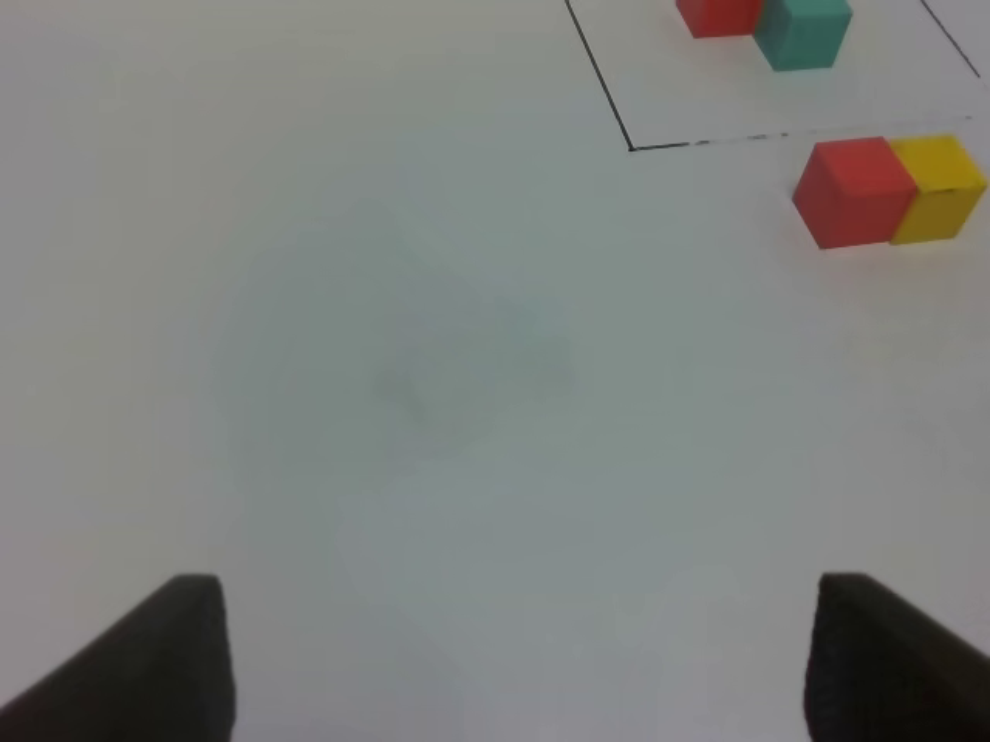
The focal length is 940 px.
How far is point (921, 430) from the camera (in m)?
0.428
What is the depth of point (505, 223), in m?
0.499
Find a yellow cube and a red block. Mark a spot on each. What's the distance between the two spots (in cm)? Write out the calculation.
Yellow cube: at (950, 181), depth: about 47.7 cm
Red block: at (854, 194), depth: about 47.7 cm
Offset across the image: about 4.8 cm
Depth offset = 47.7 - 47.7 = 0.0 cm
Distance = sqrt(offset across the image^2 + depth offset^2) = sqrt(4.8^2 + 0.0^2) = 4.8 cm
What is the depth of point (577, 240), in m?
0.494
